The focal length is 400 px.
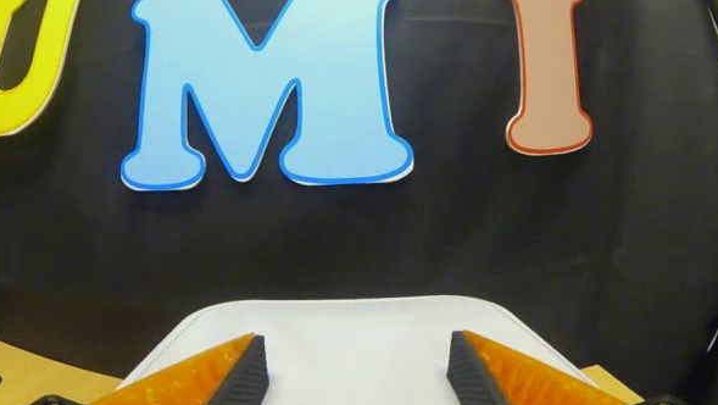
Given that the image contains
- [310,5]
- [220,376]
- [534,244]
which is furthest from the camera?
[534,244]

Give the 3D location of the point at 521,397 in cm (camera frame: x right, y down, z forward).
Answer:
(5.0, 6.9, 9.8)

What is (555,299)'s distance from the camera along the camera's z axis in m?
0.518

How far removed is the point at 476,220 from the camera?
18.40 inches

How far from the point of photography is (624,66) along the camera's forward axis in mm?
459

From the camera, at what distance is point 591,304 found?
1.733 feet

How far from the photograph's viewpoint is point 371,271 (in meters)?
0.455

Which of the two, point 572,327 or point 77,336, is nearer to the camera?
point 77,336

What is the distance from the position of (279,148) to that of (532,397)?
1.210 ft

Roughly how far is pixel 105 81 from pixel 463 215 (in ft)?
1.635

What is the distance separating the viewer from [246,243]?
0.434 m

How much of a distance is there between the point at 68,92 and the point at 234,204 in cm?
30.1

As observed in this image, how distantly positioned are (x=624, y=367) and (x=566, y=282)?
256 mm

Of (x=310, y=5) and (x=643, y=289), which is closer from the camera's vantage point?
(x=310, y=5)

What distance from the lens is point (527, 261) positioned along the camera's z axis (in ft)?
1.637

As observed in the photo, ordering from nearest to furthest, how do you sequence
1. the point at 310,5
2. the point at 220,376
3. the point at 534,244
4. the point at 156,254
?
the point at 220,376 < the point at 310,5 < the point at 156,254 < the point at 534,244

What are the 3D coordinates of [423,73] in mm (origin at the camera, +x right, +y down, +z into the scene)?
(75, -167, 416)

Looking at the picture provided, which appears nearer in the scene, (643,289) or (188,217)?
(188,217)

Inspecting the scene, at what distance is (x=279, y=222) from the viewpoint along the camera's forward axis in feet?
1.417

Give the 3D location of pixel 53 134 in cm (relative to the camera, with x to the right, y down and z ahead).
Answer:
(-42.0, -9.6, 39.9)

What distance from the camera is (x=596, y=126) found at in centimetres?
47.6

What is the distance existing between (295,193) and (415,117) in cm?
16.6
